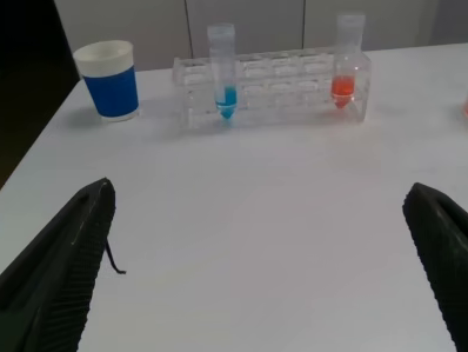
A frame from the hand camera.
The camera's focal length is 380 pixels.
How wide does the hand have to open to take the blue-banded paper cup? Give it in mm. Return JSON.
=> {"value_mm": 64}
How long is the blue-banded paper cup from one end to the other? Give it in mm. Return JSON.
=> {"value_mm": 108}
What's the depth to the blue-banded paper cup? Give it in mm. Return JSON.
=> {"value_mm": 474}
